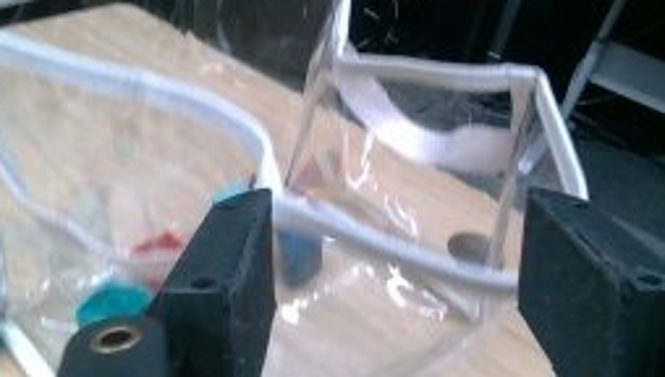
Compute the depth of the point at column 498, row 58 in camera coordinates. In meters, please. Somewhere near 2.147 m.
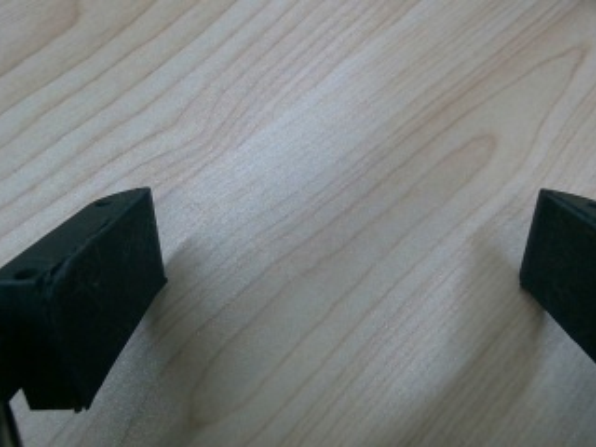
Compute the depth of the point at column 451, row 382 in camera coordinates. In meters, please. Somewhere near 0.087 m.
